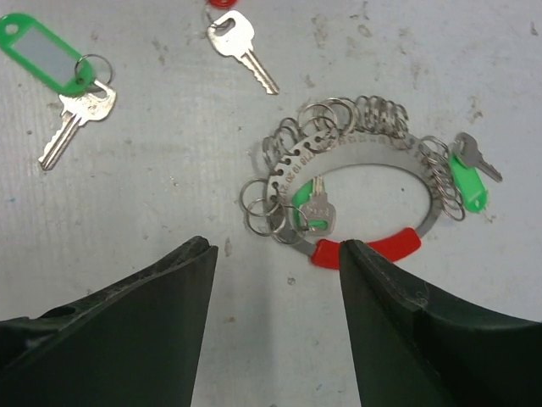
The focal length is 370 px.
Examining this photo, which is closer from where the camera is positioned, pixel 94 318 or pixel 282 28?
pixel 94 318

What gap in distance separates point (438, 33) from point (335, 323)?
0.709 ft

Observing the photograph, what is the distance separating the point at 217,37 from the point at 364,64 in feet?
0.321

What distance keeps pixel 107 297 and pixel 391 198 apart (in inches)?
7.98

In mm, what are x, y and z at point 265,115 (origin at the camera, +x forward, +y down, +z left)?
(221, -53, 3)

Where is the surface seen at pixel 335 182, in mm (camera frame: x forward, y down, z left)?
(235, -13, -42)

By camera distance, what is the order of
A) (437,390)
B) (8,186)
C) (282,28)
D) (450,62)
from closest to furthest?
1. (437,390)
2. (8,186)
3. (282,28)
4. (450,62)

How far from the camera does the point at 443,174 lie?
0.847 feet

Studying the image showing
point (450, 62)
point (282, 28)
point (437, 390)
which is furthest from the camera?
point (450, 62)

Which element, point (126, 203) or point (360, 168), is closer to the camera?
point (126, 203)

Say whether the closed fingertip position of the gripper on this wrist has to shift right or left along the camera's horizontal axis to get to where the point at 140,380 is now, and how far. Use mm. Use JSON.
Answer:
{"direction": "left", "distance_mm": 29}

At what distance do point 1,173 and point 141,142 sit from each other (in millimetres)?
67

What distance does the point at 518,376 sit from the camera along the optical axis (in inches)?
1.71

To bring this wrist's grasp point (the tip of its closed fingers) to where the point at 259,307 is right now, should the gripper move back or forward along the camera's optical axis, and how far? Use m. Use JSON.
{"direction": "forward", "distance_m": 0.071}

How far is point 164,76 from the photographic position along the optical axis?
0.204 m

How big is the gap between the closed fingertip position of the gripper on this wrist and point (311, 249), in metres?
0.082

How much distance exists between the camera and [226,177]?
0.703 ft

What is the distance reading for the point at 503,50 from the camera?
0.914ft

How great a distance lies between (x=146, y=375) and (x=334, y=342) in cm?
17.8

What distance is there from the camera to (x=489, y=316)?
0.238ft

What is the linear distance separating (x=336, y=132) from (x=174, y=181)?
10.5 centimetres

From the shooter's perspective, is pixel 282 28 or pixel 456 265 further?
pixel 456 265

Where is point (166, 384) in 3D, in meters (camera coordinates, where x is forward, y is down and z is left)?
(0.092, 0.045, 0.026)

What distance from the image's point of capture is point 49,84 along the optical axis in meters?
0.184

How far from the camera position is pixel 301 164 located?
0.227 m

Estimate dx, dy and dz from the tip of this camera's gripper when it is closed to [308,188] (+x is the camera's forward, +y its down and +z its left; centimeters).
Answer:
(7.9, -2.7, -2.2)

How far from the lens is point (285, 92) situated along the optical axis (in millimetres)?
225
